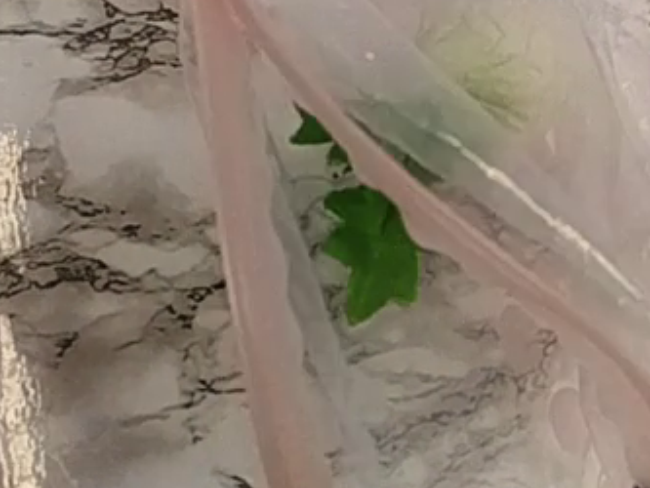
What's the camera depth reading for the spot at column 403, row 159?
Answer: 23.8 cm
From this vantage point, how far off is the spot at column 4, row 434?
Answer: 14.8 cm
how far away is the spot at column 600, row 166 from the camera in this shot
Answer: 30.8 cm
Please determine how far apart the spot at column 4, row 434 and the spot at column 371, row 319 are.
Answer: 11.9 cm
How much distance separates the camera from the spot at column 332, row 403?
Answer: 20.0 cm
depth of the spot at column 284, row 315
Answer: 19.8 cm
